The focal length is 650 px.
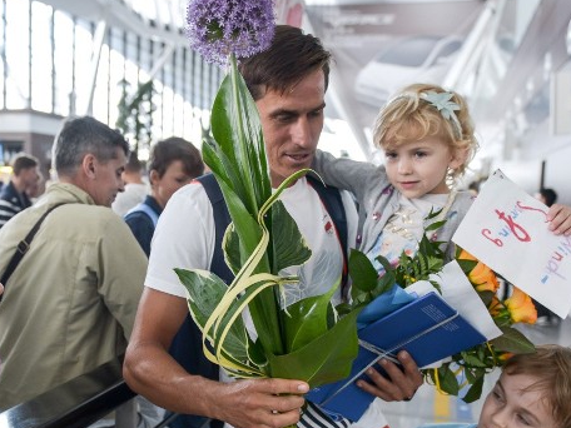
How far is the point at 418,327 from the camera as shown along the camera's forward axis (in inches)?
48.1

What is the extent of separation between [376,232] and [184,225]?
663 mm

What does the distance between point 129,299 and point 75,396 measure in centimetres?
85

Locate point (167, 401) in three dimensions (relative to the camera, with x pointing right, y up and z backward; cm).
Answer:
(-24, -38, -127)

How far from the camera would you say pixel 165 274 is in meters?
1.42

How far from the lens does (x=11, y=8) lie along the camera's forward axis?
26.9 meters

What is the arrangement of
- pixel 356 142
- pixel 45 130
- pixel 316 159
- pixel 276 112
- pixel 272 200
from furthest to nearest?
pixel 356 142 → pixel 45 130 → pixel 316 159 → pixel 276 112 → pixel 272 200

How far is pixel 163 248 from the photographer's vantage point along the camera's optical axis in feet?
4.76

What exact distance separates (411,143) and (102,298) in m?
1.22

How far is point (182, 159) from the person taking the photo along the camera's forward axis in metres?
4.04

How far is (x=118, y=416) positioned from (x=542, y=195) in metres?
8.69

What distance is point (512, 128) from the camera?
60.0 ft

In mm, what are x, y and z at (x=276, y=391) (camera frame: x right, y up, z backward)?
(-15, -277, -999)

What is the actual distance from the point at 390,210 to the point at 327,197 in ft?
0.97

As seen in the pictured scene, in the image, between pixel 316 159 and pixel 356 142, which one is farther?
pixel 356 142

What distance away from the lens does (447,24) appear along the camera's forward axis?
13.9m

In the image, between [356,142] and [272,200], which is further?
[356,142]

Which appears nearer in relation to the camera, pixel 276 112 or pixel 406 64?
pixel 276 112

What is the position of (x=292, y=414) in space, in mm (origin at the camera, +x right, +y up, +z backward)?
(10, -319, -1015)

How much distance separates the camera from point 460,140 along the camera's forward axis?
2.05 meters

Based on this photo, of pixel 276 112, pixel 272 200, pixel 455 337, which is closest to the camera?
pixel 272 200

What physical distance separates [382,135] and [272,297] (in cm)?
110

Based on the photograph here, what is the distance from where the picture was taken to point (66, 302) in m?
2.26
